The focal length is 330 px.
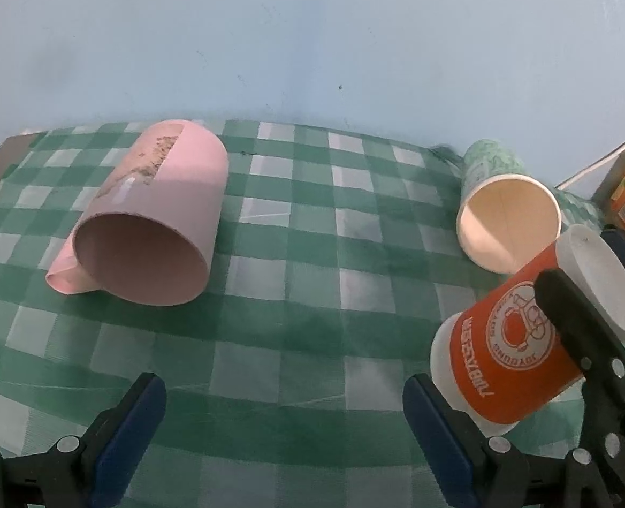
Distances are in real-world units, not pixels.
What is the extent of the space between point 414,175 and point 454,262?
0.108m

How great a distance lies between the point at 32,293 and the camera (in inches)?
6.13

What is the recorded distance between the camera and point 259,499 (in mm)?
118

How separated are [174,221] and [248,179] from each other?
0.440 ft

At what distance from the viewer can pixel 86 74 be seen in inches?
9.73

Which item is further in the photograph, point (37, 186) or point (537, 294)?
point (37, 186)

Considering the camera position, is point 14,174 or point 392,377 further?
point 14,174

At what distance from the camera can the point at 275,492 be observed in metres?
0.122

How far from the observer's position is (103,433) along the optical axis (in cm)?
6.3

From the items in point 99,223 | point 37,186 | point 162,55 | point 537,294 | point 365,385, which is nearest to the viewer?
point 537,294

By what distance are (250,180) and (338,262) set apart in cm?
10.0

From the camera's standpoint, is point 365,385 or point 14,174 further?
point 14,174

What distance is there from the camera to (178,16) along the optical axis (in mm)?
226

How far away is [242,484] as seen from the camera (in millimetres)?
121

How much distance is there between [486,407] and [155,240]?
8.00 inches

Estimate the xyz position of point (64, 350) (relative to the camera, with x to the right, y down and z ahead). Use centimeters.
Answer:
(-13.9, 5.2, 14.0)

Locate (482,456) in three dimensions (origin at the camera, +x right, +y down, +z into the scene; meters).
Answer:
(0.045, 0.050, 0.064)

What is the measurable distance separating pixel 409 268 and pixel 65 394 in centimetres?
23.1

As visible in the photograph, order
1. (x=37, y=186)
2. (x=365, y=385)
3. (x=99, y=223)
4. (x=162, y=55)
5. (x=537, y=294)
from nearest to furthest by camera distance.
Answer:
(x=537, y=294) < (x=99, y=223) < (x=365, y=385) < (x=37, y=186) < (x=162, y=55)

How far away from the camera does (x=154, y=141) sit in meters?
0.160

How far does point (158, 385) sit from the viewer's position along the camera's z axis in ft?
0.313

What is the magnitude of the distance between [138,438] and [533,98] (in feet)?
1.506

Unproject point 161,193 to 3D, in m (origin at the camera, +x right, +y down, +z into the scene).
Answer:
(-0.067, -0.028, 0.135)
